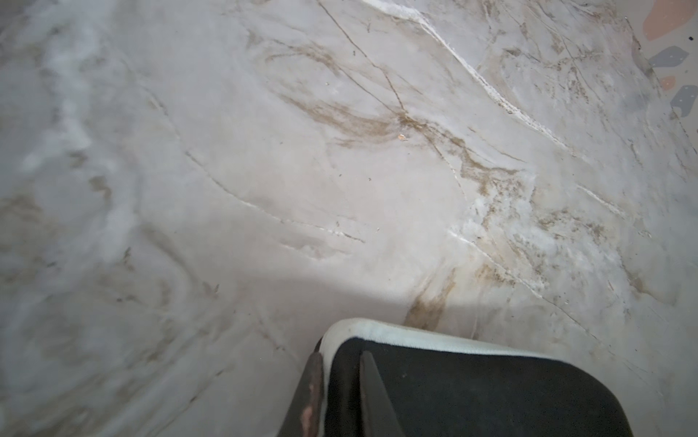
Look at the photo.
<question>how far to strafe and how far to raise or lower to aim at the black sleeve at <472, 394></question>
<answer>2.6 inches right, 1.6 inches down</answer>
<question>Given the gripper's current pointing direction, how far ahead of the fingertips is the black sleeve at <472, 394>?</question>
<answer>0.6 inches</answer>
